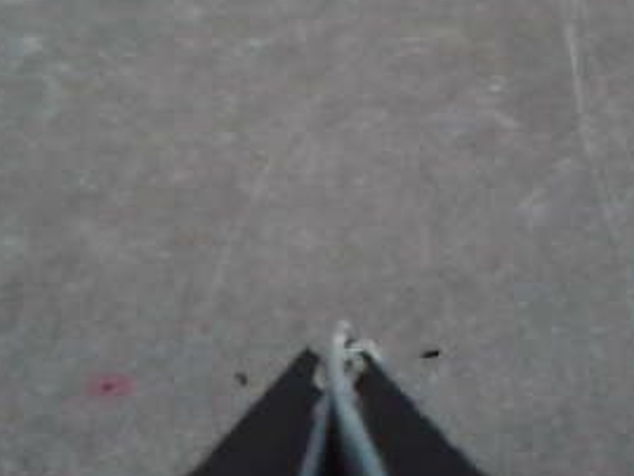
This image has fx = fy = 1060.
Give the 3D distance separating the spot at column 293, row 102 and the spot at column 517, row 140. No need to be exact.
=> Approx. 9 centimeters.
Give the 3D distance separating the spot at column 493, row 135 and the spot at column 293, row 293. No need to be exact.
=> Approx. 11 centimeters.
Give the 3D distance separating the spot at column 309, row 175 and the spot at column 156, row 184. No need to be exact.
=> Approx. 5 centimeters.
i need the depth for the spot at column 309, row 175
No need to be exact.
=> Approx. 36 centimeters.
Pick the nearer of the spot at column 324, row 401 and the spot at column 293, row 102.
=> The spot at column 324, row 401.
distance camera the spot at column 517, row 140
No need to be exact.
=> Approx. 37 centimeters.
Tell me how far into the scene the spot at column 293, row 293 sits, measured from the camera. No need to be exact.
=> Approx. 32 centimeters.
